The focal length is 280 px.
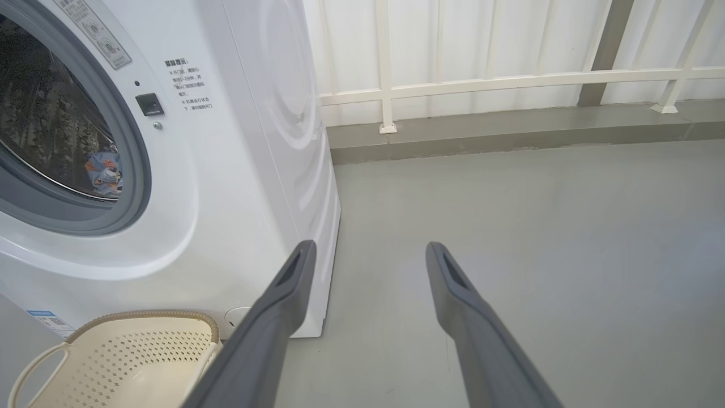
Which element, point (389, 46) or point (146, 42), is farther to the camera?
point (389, 46)

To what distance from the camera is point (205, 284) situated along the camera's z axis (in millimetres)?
413

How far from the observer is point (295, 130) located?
1.451 ft

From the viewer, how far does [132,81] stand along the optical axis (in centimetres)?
26.7

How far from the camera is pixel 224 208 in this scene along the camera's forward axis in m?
0.328

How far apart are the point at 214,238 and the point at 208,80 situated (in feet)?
0.657

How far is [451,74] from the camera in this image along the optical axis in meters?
1.008

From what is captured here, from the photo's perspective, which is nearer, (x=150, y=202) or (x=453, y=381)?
(x=150, y=202)

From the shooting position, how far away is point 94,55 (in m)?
0.253

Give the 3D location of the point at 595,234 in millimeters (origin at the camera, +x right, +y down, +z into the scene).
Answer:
(538, 75, 623)

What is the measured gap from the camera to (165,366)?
49.4 cm

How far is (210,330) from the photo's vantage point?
427 millimetres

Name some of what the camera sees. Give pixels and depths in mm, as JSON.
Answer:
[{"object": "white railing", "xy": [509, 82], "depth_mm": 977}]

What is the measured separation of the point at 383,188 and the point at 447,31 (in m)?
0.585

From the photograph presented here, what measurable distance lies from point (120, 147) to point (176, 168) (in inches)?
2.45

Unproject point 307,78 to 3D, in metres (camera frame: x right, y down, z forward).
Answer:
(-0.107, -0.241, 0.530)

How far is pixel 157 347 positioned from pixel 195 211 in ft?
1.086

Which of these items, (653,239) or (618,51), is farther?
(618,51)
